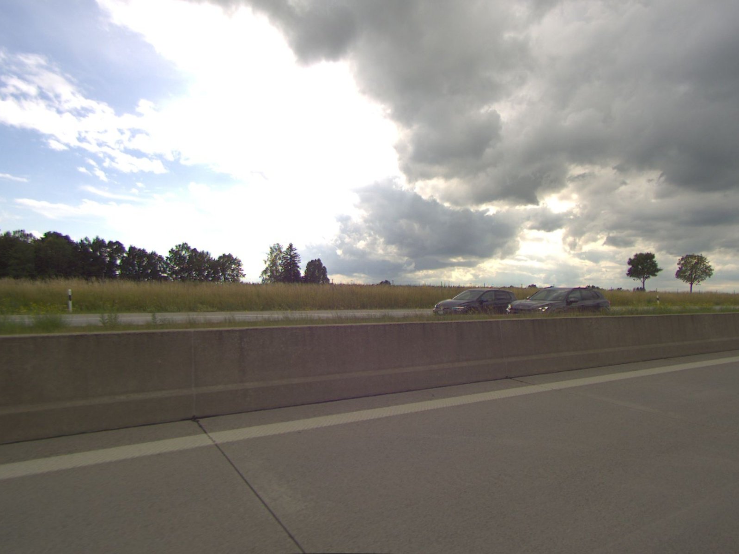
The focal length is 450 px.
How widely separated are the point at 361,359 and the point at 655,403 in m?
3.71

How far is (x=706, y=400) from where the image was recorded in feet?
20.2

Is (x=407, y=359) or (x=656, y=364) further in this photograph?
(x=656, y=364)

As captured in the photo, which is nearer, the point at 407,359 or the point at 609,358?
the point at 407,359

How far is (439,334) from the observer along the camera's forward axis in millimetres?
6935

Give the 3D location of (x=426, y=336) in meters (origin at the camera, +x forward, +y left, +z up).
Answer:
(6.76, -0.83, -0.85)

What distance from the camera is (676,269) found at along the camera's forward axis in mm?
79312

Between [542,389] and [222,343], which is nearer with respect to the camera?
[222,343]

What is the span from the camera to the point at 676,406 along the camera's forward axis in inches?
228

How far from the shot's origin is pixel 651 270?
72039mm

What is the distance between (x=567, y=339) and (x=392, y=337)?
4027 millimetres

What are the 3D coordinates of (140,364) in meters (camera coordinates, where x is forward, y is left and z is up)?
(4.58, 2.38, -0.87)

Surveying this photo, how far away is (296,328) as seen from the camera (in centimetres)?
561

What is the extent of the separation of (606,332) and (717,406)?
3.59 m

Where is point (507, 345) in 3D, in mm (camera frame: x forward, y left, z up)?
(7752, -2306, -1098)

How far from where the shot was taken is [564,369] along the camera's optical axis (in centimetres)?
809

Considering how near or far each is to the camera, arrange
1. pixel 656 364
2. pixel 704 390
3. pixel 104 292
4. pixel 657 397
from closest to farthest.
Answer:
pixel 657 397, pixel 704 390, pixel 656 364, pixel 104 292

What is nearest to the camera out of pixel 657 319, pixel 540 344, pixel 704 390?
pixel 704 390

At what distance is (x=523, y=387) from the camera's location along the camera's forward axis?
6.59 m

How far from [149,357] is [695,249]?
93.4 m

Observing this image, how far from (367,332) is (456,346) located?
5.38 feet

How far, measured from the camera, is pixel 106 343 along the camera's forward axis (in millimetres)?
4380

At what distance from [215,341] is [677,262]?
9150 cm
